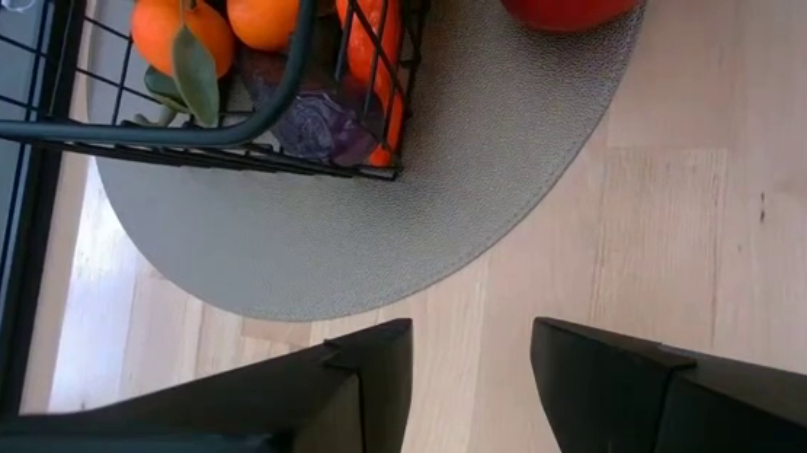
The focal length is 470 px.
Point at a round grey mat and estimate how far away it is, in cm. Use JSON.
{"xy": [397, 218], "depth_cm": 24.6}
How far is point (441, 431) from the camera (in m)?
0.216
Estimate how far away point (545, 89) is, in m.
0.234
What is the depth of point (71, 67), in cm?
33.5
